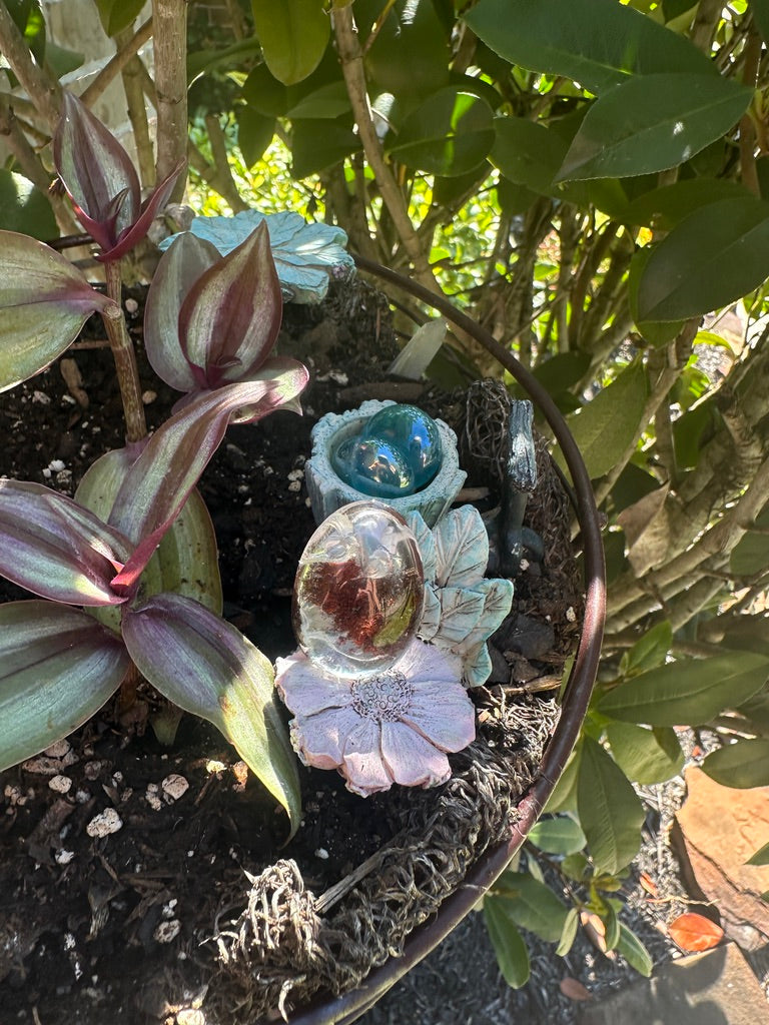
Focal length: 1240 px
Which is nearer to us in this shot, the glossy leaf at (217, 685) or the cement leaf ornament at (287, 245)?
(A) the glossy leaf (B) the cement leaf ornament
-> A
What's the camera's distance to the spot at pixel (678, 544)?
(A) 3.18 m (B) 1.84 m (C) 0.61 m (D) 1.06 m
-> C
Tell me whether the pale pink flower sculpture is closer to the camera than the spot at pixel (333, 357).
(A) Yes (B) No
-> A
